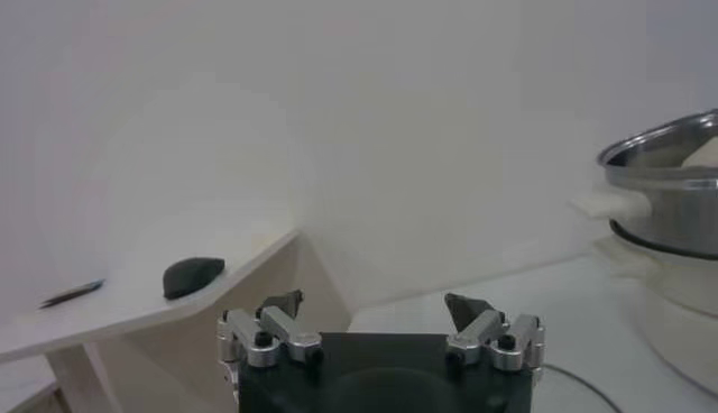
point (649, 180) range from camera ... 0.296 metres.
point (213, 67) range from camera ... 0.698 metres.
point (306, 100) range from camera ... 0.685 metres.
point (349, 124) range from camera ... 0.682 metres.
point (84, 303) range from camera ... 0.697 metres.
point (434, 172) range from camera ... 0.678 metres.
